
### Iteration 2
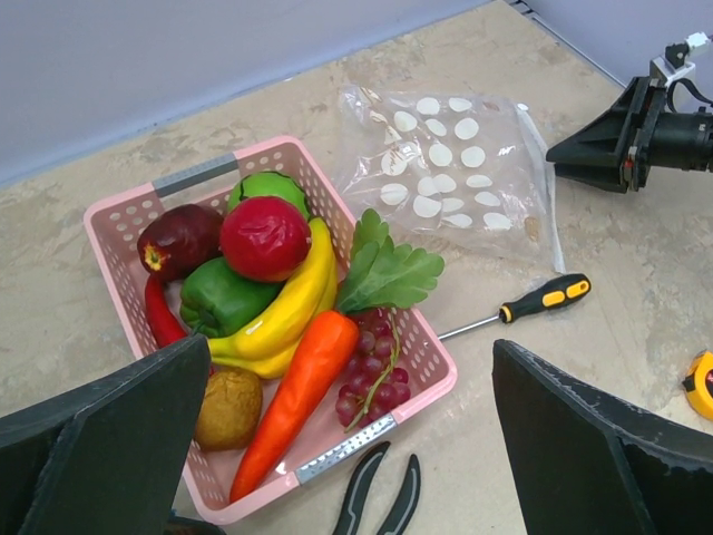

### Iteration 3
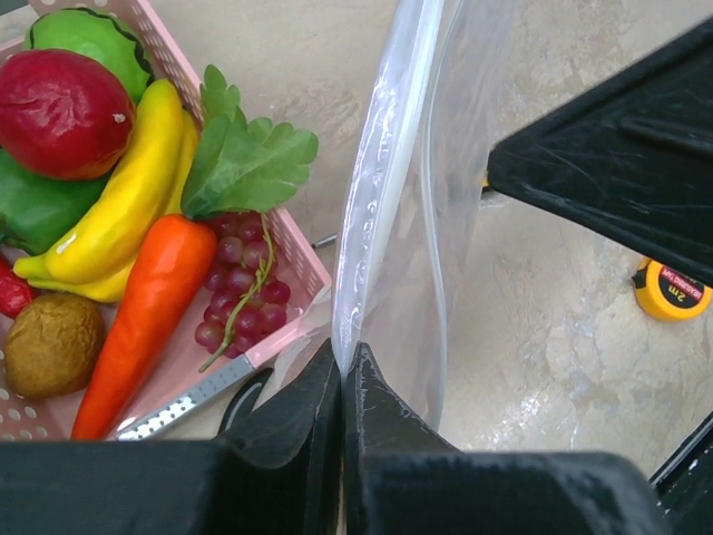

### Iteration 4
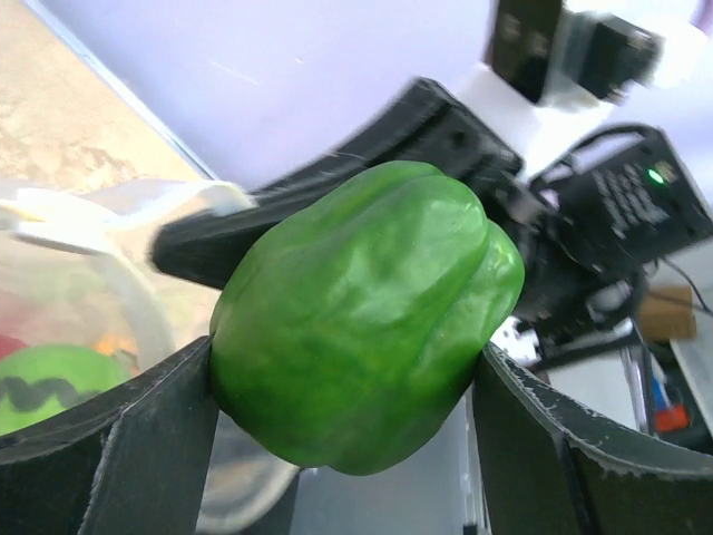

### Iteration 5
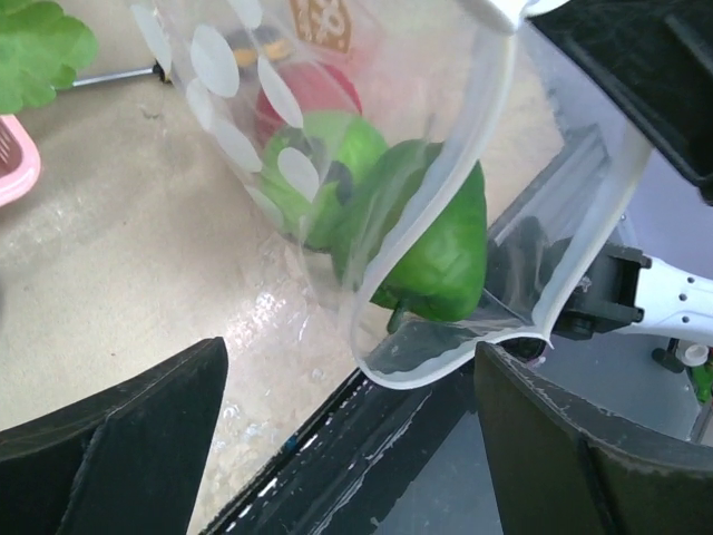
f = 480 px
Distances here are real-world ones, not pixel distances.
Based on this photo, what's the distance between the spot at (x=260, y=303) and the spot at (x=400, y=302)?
Approx. 7.1 inches
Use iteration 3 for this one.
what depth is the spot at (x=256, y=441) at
Approx. 2.9 inches
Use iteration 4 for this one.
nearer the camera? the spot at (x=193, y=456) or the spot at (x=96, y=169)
The spot at (x=193, y=456)
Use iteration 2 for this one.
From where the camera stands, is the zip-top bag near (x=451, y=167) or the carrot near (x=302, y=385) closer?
The carrot
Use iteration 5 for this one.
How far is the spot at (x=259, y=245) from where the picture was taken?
Approx. 14.8 inches
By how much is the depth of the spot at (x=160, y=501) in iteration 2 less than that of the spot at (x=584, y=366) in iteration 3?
10.1 inches
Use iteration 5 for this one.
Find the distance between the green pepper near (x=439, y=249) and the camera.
Approx. 7.9 inches
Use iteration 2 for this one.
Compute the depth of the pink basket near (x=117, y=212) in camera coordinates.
Approx. 17.4 inches
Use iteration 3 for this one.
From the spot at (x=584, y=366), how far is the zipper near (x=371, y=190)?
Approx. 12.6 inches
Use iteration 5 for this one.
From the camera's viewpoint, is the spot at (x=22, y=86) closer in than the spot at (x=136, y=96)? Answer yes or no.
Yes
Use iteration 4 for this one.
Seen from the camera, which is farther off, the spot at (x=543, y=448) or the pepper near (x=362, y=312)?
The pepper near (x=362, y=312)
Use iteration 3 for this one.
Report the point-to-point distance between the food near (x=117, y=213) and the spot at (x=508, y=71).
Approx. 13.6 inches
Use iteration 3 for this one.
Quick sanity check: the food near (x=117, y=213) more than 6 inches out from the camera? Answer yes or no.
Yes
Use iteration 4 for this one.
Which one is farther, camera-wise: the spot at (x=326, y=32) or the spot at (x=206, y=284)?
The spot at (x=326, y=32)
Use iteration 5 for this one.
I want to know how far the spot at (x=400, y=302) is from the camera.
Approx. 8.8 inches
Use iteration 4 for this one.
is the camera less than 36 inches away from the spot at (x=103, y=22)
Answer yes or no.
Yes
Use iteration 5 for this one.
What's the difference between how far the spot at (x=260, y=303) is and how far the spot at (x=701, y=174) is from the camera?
Approx. 8.7 inches
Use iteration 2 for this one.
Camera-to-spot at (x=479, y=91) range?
Approx. 26.2 inches
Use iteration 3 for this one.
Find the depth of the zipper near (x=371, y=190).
Approx. 4.9 inches
